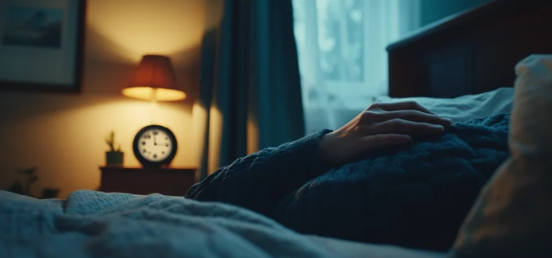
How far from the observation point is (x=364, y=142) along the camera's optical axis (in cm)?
65

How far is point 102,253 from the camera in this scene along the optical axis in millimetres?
366

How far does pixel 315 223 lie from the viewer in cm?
57

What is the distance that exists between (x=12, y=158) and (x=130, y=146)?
57 cm

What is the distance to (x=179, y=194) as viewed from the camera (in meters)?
2.14

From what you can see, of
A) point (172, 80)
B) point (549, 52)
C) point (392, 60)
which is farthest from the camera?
point (172, 80)

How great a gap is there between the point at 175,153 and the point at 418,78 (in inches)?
44.6

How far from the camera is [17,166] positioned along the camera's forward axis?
7.91 ft

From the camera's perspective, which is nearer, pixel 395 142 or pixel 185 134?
pixel 395 142

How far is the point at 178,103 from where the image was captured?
2.56m

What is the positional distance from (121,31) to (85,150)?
2.08ft

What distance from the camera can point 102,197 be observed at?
0.74 m

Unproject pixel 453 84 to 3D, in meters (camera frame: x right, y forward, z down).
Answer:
(0.59, 1.67, -0.15)

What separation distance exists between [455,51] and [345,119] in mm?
976

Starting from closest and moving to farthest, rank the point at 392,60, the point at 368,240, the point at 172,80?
the point at 368,240, the point at 392,60, the point at 172,80

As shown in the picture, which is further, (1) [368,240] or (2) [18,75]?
(2) [18,75]

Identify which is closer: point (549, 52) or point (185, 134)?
point (549, 52)

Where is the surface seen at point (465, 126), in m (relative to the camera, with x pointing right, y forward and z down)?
(0.23, 0.60, 0.00)

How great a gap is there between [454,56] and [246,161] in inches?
44.9

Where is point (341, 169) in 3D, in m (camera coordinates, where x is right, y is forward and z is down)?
(0.08, 0.60, 0.05)

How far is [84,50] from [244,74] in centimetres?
83

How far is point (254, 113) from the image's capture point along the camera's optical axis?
7.54ft

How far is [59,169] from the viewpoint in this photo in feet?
8.03
